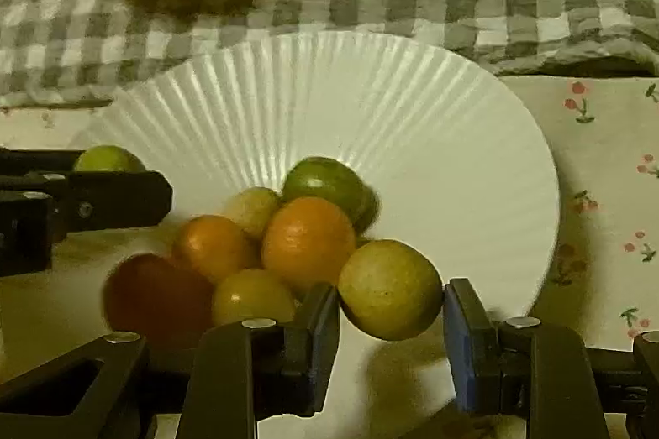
**Question:** Is the fruit located at (387, 283) small enough across to fit a 0.01 m opening? (Y/N)
**Answer:** N.

**Question:** Camera-to-red tomato range, in meters? Roughly is fine.
**Answer:** Approx. 0.18 m.

**Question:** Which of the fruit located at (387, 283) and the white ridged plate is at the front, depth-wise?
**Answer:** The fruit.

